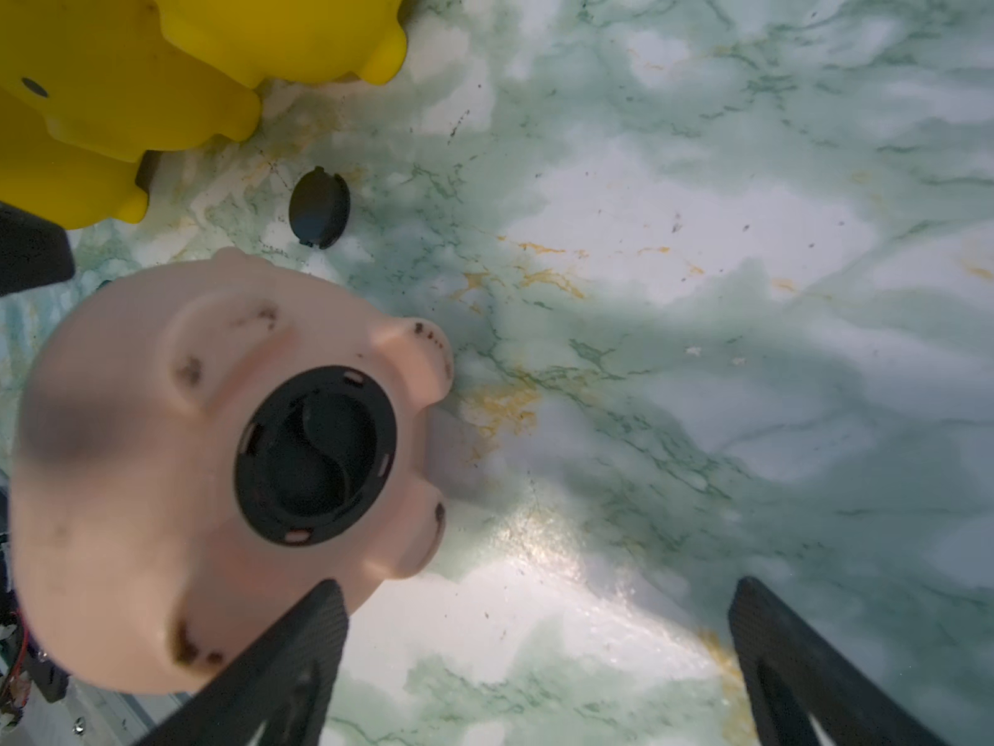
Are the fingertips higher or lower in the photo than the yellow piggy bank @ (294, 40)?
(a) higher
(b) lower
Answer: (b)
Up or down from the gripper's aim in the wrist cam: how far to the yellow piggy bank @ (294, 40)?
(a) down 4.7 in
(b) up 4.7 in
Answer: (b)
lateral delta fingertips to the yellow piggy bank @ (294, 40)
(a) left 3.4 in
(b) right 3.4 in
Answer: (a)
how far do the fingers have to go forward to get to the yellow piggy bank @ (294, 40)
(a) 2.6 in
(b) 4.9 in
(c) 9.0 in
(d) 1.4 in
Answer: (b)
